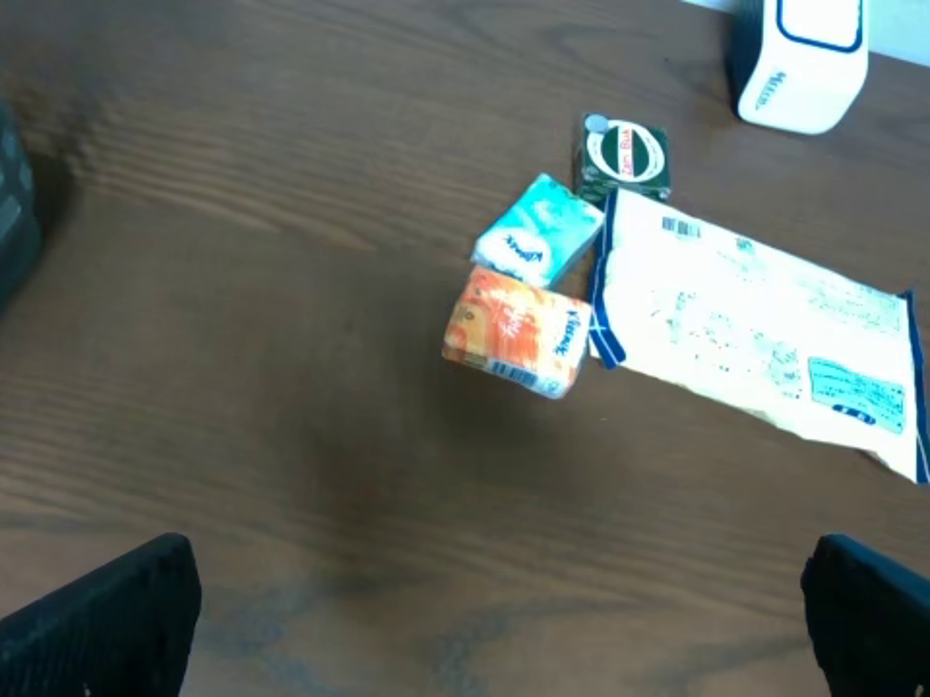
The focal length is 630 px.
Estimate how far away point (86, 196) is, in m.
0.364
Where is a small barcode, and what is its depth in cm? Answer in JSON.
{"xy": [675, 225], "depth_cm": 38.3}
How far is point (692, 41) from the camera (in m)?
0.544
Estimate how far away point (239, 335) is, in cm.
34.3
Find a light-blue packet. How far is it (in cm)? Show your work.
Pixel: (537, 241)
Edges: (508, 211), (571, 266)
Size in the image = √((571 - 508)² + (266 - 211)²) = 84 px
Physical size ≈ 5.0 cm
Depth = focal length × physical size / size in the image = 630 × 5.0 / 84 = 37.5 cm
